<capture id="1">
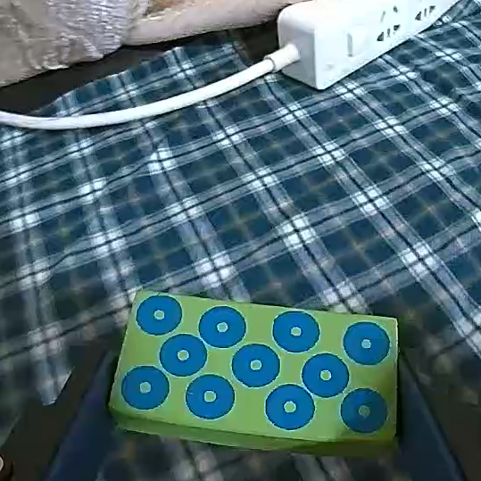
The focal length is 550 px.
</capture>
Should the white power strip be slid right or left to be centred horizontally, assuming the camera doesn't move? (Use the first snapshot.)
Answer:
Left.
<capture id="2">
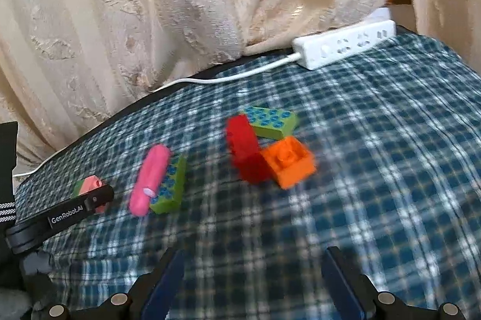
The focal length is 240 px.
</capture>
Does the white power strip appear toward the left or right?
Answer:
Right.
